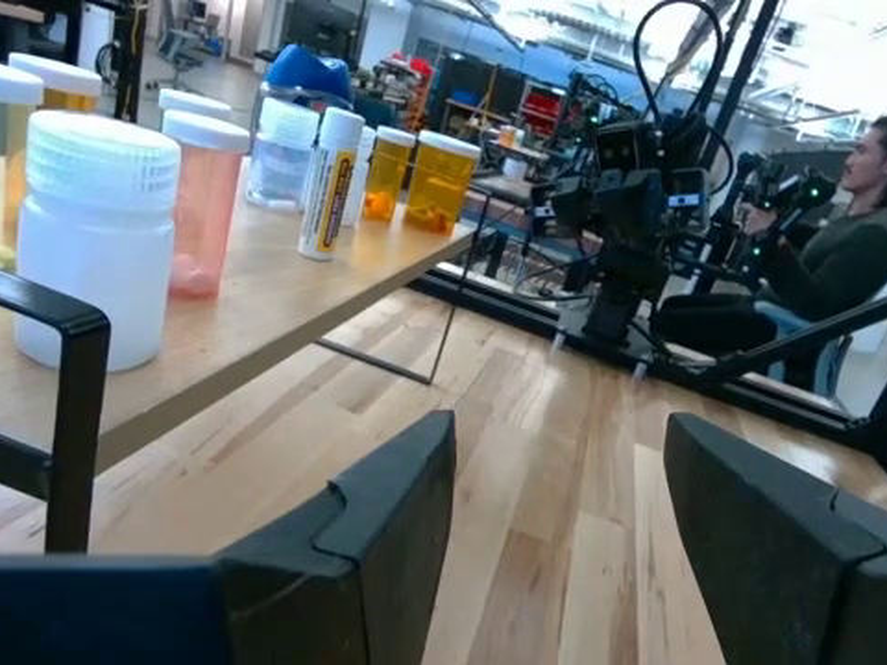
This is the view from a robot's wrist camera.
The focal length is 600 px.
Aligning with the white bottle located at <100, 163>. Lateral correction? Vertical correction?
left: 0.104 meters, then up: 0.047 meters
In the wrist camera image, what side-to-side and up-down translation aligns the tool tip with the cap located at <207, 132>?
left: 0.109 meters, then up: 0.052 meters
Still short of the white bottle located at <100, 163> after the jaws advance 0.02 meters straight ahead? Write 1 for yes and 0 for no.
1
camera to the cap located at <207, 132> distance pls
0.188 meters
